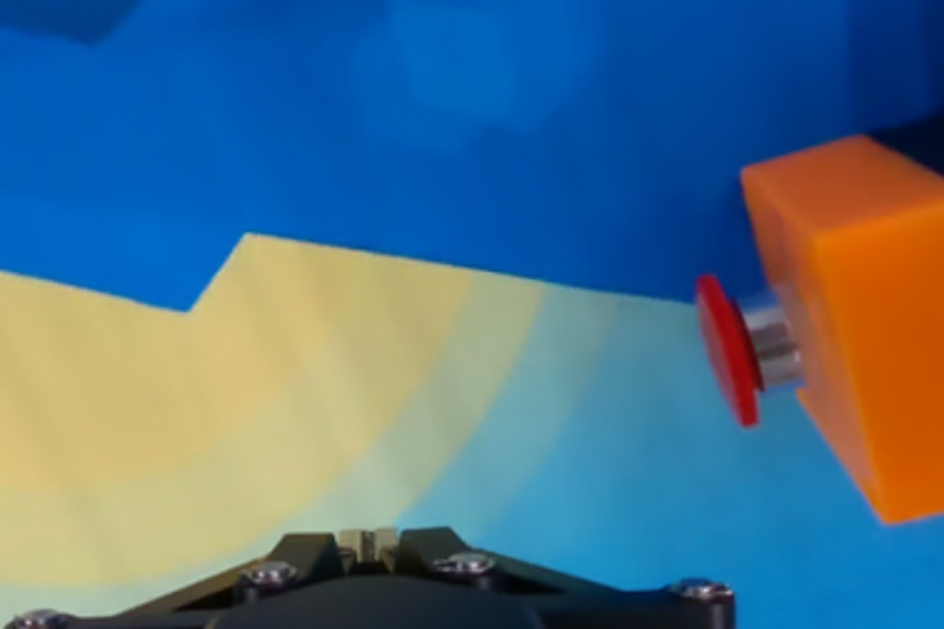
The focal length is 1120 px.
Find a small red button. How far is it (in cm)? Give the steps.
Position in the image: (725, 330)
Endpoints: (705, 275), (754, 422)
Apparent span = sqrt((754 - 705)**2 + (422 - 275)**2) = 155 px
True span ~ 4.0 cm
Depth = focal length * true span / apparent span = 1120 * 4.0 / 155 = 28.9 cm
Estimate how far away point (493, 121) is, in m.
0.32
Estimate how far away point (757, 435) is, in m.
0.34
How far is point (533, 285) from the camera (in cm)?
33.2
